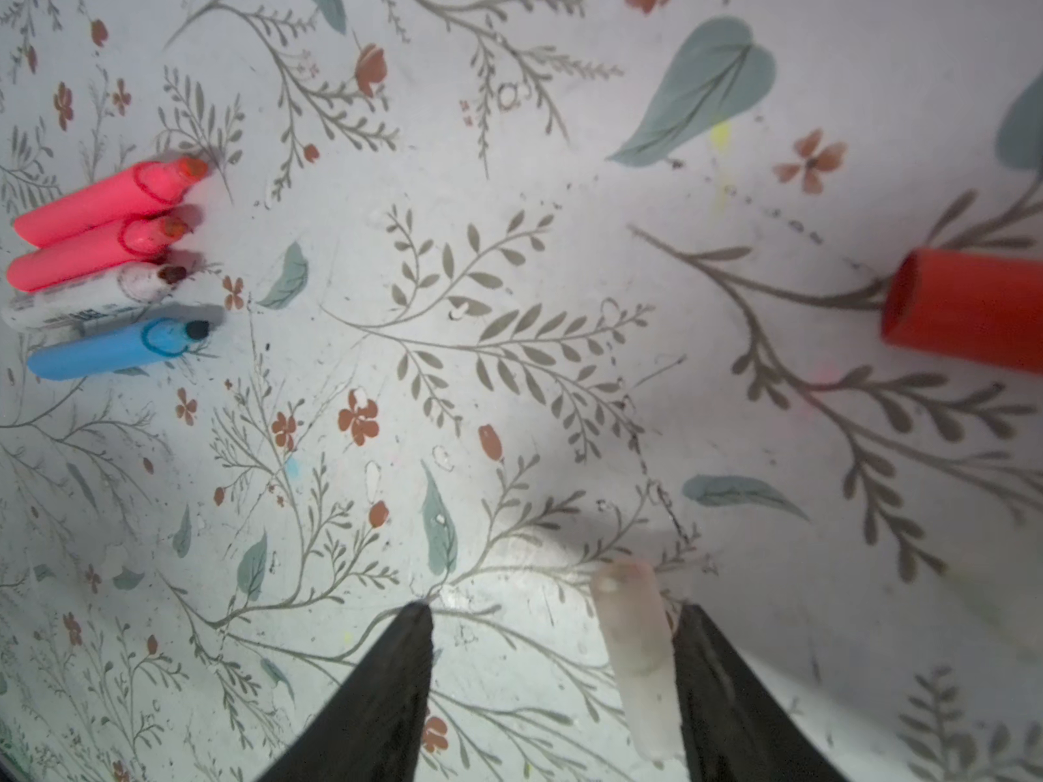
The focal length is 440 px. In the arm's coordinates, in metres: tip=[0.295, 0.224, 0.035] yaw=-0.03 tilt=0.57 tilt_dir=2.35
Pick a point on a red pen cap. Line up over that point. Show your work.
Red pen cap: pixel (1028, 324)
Going straight down, the gripper lands at: (581, 582)
Gap right in the picture ≈ 0.075 m
Gap up in the picture ≈ 0.060 m
Picture right, in the arm's axes = (cos(yaw), sin(yaw)) = (cos(-0.03), sin(-0.03)) = (1.000, -0.030)
Picture up, in the arm's axes = (-sin(yaw), cos(yaw)) = (0.030, 1.000)
Move = gap right * picture right + gap up * picture up = 0.075 * (1.000, -0.030) + 0.060 * (0.030, 1.000) = (0.077, 0.058) m
Target = tip + move = (0.295, 0.224) + (0.077, 0.058) = (0.372, 0.282) m
Length of the move = sqrt(0.077^2 + 0.058^2) = 0.096 m
Lined up before moving (within 0.02 m)? 0.096 >= 0.02, so no
